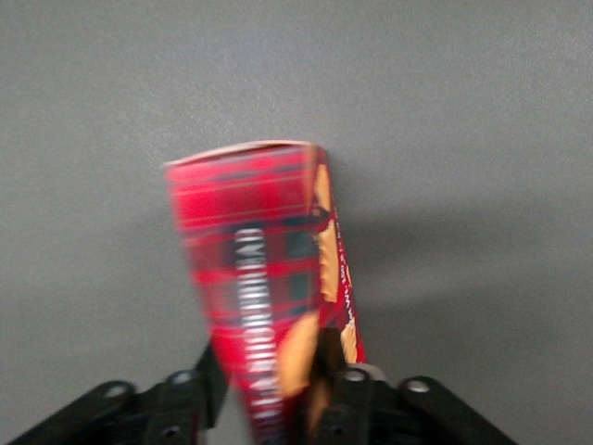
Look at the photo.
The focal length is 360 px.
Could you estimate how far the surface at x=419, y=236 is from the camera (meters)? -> Estimated at 0.200 m.
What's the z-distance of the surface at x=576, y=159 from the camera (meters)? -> It's 0.189 m away.
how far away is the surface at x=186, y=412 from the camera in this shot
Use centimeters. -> Maybe 9.2 cm.
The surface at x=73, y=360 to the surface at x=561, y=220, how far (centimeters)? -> It comes to 29.5 cm.
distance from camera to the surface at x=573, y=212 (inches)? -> Approximately 7.6 in.
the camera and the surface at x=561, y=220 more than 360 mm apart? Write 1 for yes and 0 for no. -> 0
